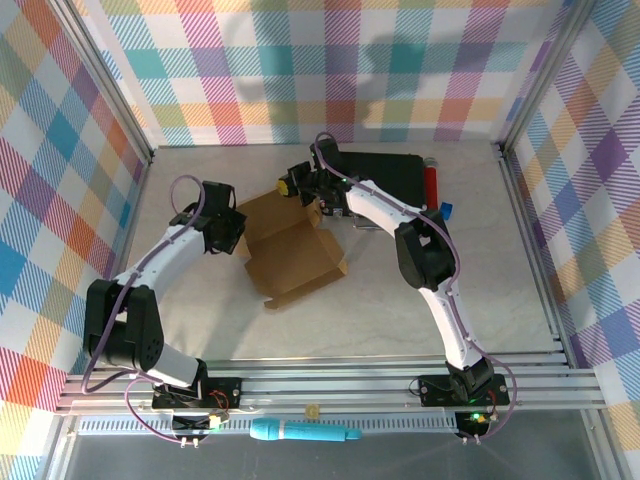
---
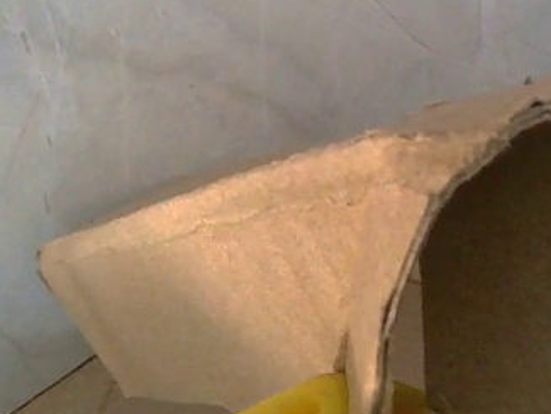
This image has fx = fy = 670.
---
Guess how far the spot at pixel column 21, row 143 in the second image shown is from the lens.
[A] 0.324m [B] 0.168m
[B] 0.168m
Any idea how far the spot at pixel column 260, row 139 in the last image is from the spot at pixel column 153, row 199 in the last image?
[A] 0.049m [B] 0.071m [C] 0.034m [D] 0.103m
[C] 0.034m
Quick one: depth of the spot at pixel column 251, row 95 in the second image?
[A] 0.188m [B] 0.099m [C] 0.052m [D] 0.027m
[A] 0.188m
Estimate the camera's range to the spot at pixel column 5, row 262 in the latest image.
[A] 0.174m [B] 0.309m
[A] 0.174m
